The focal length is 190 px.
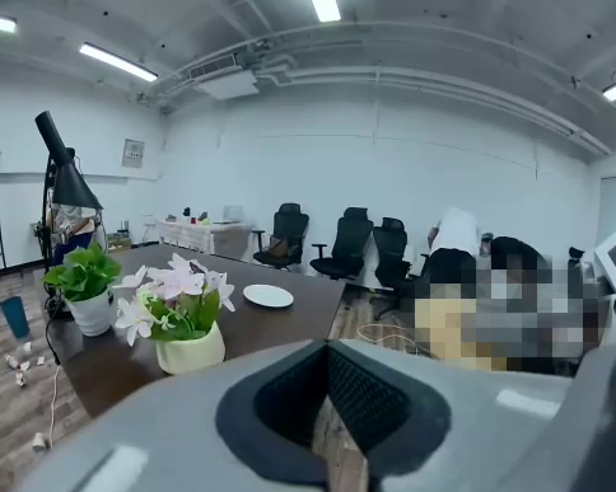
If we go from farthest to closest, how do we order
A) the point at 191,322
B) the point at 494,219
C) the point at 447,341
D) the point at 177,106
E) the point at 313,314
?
the point at 177,106 → the point at 494,219 → the point at 313,314 → the point at 191,322 → the point at 447,341

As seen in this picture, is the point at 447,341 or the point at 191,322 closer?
the point at 447,341

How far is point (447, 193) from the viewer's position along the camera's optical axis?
2.042 m

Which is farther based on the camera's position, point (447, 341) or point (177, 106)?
point (177, 106)

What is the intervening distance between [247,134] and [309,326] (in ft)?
10.505

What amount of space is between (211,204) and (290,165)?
1.548m

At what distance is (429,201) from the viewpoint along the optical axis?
2128 millimetres

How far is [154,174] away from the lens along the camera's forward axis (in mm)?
3489

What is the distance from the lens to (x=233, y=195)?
116.73 inches

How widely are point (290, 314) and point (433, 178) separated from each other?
2.472 m

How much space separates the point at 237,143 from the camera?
2.858 metres

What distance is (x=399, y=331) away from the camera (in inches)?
65.97

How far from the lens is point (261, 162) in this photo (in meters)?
2.759

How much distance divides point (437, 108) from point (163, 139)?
5173 millimetres

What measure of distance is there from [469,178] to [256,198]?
2974 mm

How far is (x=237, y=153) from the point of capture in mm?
2873

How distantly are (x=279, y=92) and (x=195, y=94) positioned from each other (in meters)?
1.855

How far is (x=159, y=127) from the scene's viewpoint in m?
3.273

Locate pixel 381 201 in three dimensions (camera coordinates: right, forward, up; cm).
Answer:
(92.9, 231.9, 57.2)

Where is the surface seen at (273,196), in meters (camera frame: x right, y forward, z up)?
(-0.515, 2.759, 0.725)

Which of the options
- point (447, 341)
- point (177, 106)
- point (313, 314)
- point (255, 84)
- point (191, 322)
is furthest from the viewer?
point (177, 106)

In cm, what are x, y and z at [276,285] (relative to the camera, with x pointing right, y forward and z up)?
(-11.7, 71.3, -14.8)

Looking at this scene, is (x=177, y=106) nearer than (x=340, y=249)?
No
